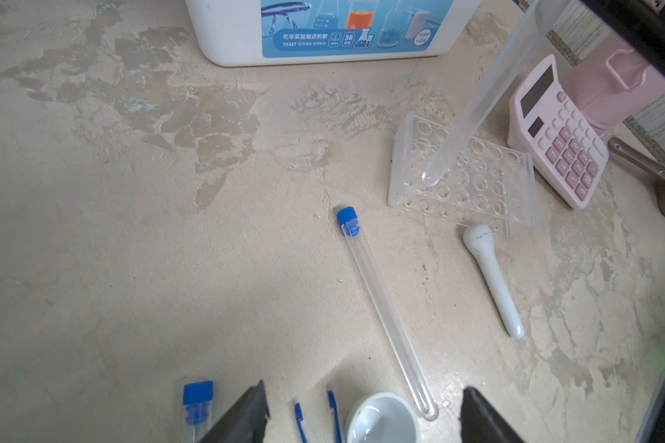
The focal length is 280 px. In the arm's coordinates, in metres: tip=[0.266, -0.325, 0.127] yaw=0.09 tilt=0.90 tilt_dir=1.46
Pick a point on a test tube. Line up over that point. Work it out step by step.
Test tube: at (385, 305)
Spot straight below the gripper: (318, 390)
Offset right in the picture: about 0.047 m
Offset up in the picture: about 0.055 m
Picture right, in the arm's axes = (cos(yaw), sin(yaw)) = (cos(0.09), sin(0.09)) = (0.996, 0.090)
Picture up, in the arm's axes = (-sin(yaw), cos(yaw)) = (-0.090, 0.996)
Move = offset right * picture right + offset up * picture up = 0.047 * (0.996, 0.090) + 0.055 * (-0.090, 0.996) = (0.042, 0.059) m
Target = tip + move = (0.266, -0.325) + (0.042, 0.059) = (0.308, -0.266) m
Length of the move = sqrt(0.042^2 + 0.059^2) = 0.072 m
Lined up to begin with (within 0.02 m)? 0.072 >= 0.02, so no
